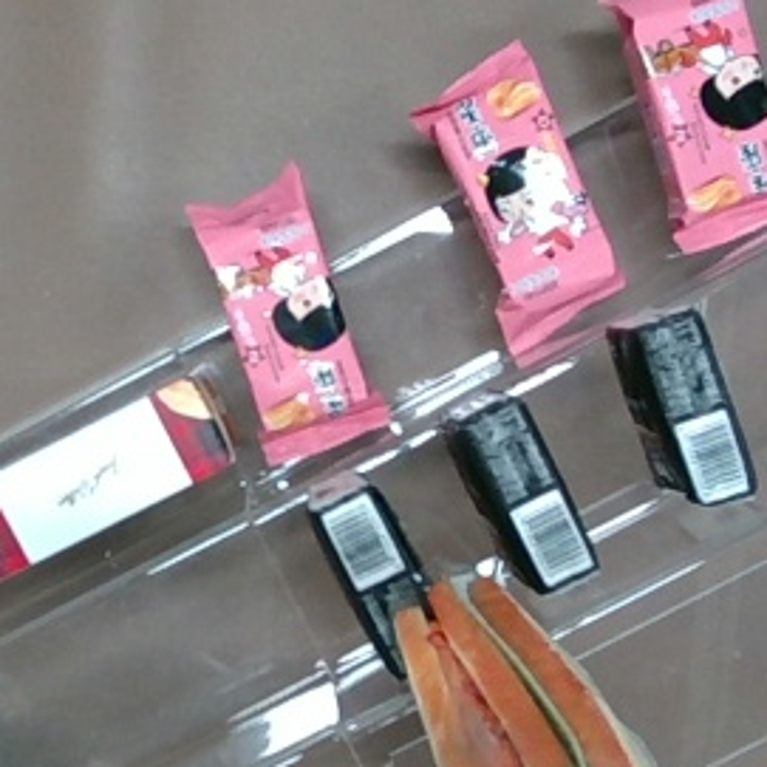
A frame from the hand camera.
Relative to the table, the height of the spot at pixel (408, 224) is 0.0 cm.
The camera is 54.2 cm above the table.
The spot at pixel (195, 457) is 11.0 cm above the table.
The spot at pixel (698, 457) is 14.2 cm above the table.
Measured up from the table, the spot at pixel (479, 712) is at 20.9 cm.
